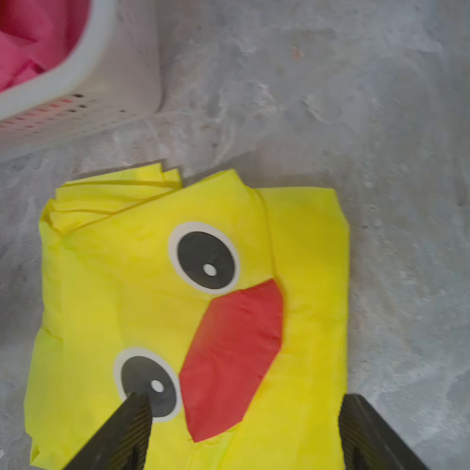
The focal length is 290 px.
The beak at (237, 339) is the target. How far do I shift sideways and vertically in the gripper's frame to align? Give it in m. In the gripper frame, pointing the fingers straight at the beak at (237, 339) calls for a shift of 0.008m to the left and 0.071m down.
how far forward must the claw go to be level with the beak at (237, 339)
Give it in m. Measured along the approach axis, the fingertips are short of the beak at (237, 339) by 0.097m.
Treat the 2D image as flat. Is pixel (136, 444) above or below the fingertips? Pixel (136, 444) appears below the fingertips in the 2D image.
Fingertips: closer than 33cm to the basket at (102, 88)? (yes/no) yes
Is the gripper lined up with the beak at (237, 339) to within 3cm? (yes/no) no
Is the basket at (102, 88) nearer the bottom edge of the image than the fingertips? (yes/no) No.
